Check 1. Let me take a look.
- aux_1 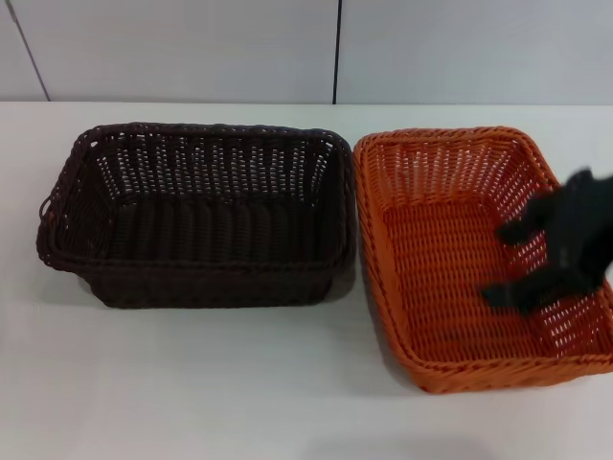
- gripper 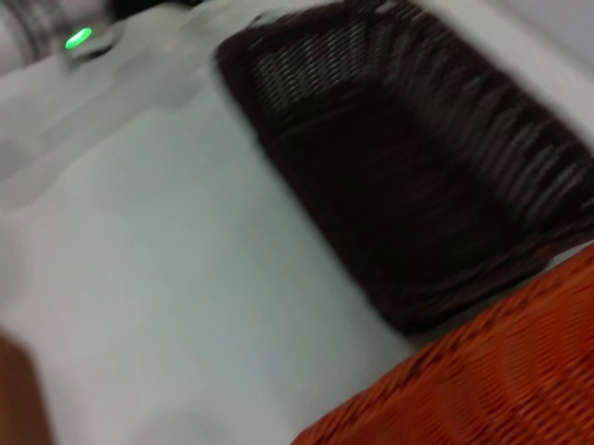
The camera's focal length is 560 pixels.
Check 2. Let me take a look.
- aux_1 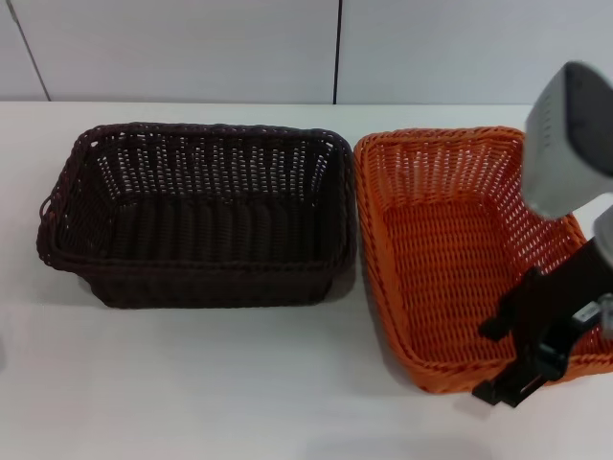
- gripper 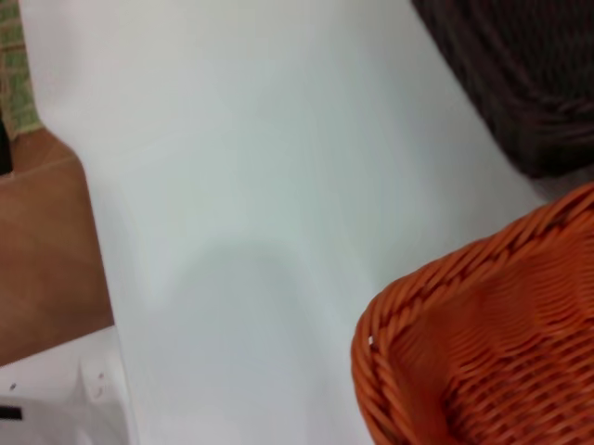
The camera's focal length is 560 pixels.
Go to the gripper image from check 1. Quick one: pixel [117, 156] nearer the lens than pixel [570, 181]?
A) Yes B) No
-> B) No
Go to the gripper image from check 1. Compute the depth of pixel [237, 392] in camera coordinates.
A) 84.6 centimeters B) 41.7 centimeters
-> B) 41.7 centimeters
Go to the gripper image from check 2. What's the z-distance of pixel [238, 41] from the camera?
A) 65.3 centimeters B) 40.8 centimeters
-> B) 40.8 centimeters
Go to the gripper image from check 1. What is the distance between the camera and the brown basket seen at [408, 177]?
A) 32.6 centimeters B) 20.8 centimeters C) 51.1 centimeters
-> C) 51.1 centimeters
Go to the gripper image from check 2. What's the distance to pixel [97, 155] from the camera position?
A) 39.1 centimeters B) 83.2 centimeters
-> A) 39.1 centimeters
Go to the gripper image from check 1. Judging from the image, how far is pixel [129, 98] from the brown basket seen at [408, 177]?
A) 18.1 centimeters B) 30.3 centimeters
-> B) 30.3 centimeters
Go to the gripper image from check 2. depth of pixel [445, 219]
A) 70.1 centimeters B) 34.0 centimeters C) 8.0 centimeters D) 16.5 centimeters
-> B) 34.0 centimeters
